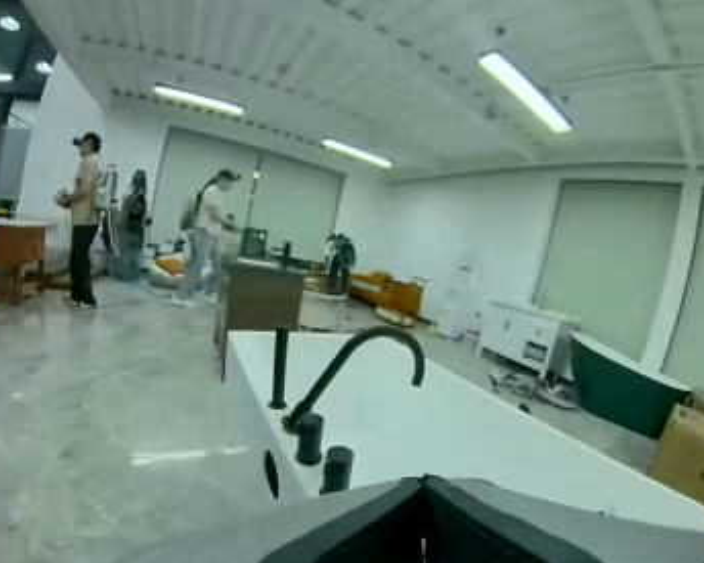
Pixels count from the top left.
| proximity winner point (375, 246) vs point (680, 328) | point (680, 328) |
| point (193, 158) observed depth | 17 feet |
| farther from camera (point (647, 228) vs point (449, 209)) | point (449, 209) |
| point (318, 359) depth estimate | 4 feet |
| point (430, 54) distance from viewpoint | 8 feet |
